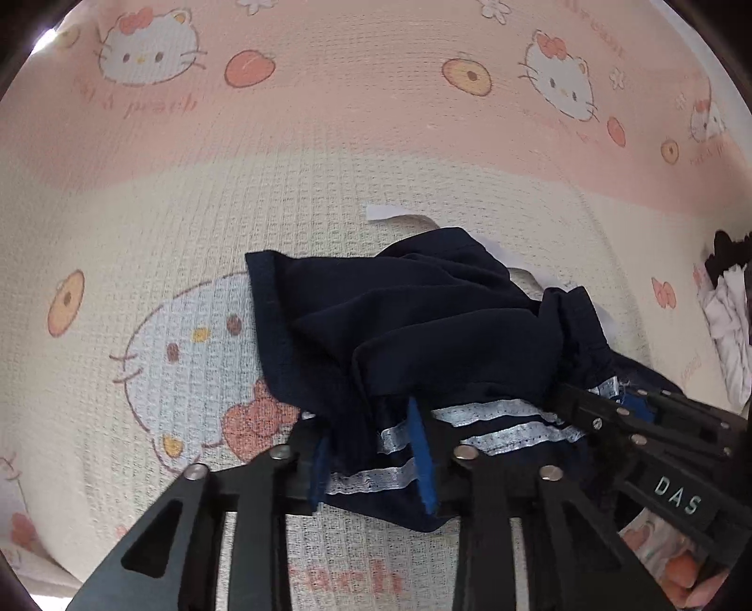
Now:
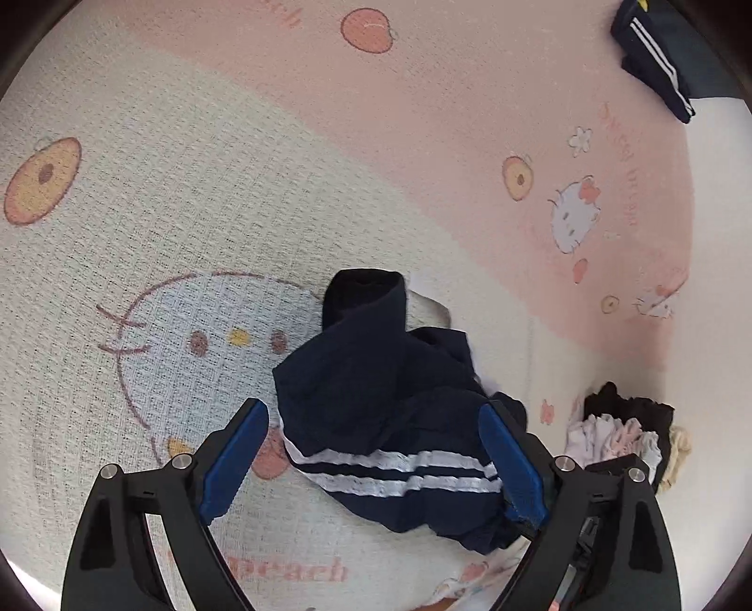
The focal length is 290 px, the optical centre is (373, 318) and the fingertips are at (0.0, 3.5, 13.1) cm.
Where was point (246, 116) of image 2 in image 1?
[176, 186]
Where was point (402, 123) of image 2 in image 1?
[316, 105]
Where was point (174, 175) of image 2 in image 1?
[138, 252]
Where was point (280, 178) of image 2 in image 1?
[211, 207]
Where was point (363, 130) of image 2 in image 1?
[276, 133]
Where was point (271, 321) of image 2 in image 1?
[224, 310]
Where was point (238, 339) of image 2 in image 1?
[200, 336]
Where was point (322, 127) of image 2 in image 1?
[237, 153]
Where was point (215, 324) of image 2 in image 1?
[181, 332]
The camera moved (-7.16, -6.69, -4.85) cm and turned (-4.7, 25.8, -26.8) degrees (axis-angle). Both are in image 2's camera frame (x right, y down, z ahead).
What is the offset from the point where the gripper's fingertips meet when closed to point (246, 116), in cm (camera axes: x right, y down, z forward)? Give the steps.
Same point in image 1: (176, 186)
Lens distortion: too large to triangulate
Depth ≈ 14.5 cm
Right of the camera ≈ -8.5 cm
Down from the camera ≈ -13.5 cm
Offset = (right, down, depth) − fingertips = (-8.5, -13.5, 14.5) − (0.0, 3.5, 13.1) = (-8.5, -17.0, 1.4) cm
Between the fingers? no
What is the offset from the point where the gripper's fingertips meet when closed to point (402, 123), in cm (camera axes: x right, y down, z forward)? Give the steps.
Same point in image 1: (316, 105)
Lens distortion: too large to triangulate
Depth ≈ 23.8 cm
Right of the camera ≈ 2.9 cm
Down from the camera ≈ -19.2 cm
Offset = (right, down, depth) − fingertips = (2.9, -19.2, 23.8) − (0.0, 3.5, 13.1) = (2.9, -22.7, 10.7) cm
Between the fingers? no
